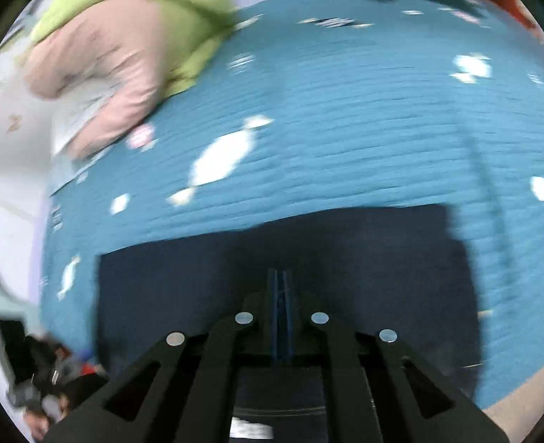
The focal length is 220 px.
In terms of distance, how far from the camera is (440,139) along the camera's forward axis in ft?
0.544

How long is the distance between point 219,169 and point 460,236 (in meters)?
0.261

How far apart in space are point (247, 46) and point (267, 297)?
0.491 metres

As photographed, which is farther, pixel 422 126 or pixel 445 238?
pixel 422 126

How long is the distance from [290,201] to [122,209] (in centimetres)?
28.9

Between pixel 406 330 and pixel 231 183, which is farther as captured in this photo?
pixel 231 183

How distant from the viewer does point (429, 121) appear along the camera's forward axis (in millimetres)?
176

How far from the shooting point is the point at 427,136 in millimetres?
173

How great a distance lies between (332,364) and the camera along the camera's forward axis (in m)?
0.055

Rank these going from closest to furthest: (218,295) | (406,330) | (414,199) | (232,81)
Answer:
(406,330) < (414,199) < (218,295) < (232,81)

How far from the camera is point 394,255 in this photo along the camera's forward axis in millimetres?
154

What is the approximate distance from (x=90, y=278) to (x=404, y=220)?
481 millimetres

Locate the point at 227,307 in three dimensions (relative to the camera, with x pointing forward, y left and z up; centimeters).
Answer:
(18.7, 4.0, -7.8)

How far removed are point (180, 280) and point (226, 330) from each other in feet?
0.549

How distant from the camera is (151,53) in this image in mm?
261

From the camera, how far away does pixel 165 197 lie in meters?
0.272

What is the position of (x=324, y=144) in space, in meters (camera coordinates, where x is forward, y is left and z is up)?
(0.212, -0.053, 0.079)

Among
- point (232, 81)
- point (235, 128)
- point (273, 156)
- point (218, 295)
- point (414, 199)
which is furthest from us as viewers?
point (232, 81)

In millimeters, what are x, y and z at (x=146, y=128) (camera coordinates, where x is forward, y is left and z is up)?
(373, 262, 193)

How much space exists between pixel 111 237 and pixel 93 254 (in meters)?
0.078

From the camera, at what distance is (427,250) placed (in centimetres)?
14.4

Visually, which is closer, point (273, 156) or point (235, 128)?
point (273, 156)

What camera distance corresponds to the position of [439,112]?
17.4 centimetres
